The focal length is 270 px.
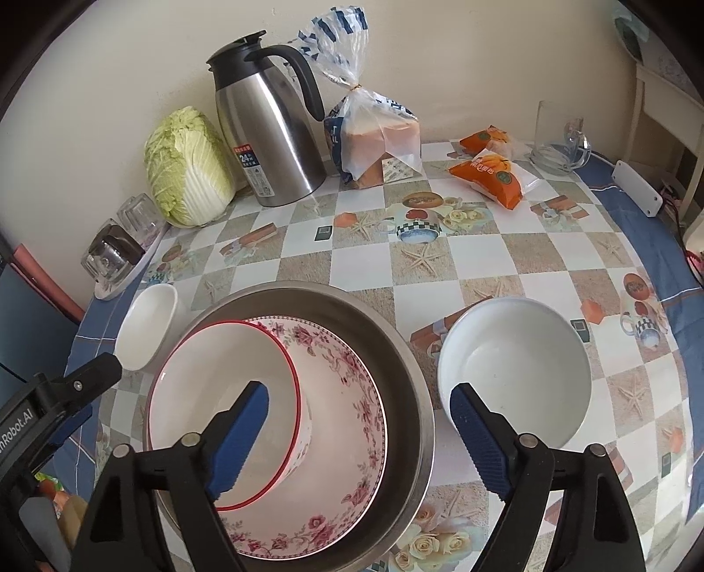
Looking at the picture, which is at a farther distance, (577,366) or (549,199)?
(549,199)

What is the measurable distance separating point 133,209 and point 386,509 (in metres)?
0.670

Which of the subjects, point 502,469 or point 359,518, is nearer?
point 502,469

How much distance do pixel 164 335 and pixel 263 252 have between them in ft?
0.554

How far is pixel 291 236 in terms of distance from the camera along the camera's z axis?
33.7 cm

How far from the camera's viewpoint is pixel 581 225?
0.838 ft

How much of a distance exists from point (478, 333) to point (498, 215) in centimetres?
19.4

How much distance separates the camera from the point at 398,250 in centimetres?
29.1

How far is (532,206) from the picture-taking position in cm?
28.8

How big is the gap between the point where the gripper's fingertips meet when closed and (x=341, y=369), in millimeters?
61

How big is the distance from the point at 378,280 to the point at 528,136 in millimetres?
469

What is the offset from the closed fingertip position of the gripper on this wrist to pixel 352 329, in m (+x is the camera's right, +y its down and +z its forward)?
(-0.004, -0.023, 0.064)

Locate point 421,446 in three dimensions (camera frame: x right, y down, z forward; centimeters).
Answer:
(3.7, 7.7, 13.6)

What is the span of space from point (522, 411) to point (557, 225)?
246 mm

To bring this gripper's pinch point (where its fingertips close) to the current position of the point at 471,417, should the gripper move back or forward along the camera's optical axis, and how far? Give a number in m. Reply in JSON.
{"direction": "back", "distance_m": 0.045}

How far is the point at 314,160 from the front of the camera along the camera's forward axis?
0.372 m

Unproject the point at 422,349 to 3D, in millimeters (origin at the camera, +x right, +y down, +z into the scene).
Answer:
(56, 33, 227)

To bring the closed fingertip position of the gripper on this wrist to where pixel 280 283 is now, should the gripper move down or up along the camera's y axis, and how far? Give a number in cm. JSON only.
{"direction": "up", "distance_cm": 5.9}

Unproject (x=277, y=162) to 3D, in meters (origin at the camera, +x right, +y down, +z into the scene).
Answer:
(-0.113, -0.212, 0.333)

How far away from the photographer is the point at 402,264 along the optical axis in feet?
0.916

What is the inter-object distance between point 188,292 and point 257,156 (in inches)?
8.54

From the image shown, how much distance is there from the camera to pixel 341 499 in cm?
14.4

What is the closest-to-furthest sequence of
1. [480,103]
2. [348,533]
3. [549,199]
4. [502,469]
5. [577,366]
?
[502,469] → [348,533] → [577,366] → [549,199] → [480,103]

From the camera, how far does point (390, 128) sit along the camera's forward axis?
0.279m

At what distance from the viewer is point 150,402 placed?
0.133 m

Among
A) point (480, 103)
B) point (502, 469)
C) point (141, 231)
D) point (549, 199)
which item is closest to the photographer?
point (502, 469)

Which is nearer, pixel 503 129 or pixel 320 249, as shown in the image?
pixel 320 249
